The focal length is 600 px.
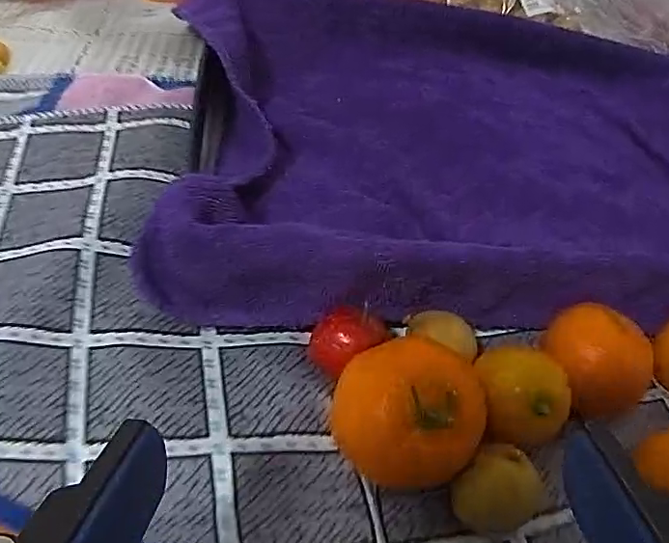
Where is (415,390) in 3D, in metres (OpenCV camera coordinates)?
(0.020, 0.030, 0.145)

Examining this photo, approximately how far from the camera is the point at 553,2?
38.1cm

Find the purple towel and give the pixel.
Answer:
[472,171]

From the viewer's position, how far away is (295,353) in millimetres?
188

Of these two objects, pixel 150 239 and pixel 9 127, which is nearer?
pixel 150 239

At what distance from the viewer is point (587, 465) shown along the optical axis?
0.314 feet

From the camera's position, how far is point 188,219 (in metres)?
0.17

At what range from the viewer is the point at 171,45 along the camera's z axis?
309 mm

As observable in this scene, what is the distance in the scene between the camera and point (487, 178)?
262mm

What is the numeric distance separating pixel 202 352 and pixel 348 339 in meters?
0.05

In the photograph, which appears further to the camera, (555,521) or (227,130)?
(227,130)

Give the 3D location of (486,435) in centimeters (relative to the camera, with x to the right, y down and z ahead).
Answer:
(4.3, 4.7, 16.2)

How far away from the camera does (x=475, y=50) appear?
1.096 ft

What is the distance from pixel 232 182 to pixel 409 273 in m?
0.07

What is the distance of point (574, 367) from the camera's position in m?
0.17

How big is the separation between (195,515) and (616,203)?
236mm

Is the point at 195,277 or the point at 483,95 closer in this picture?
the point at 195,277

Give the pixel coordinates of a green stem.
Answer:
(439, 418)

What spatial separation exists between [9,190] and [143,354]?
0.10 m
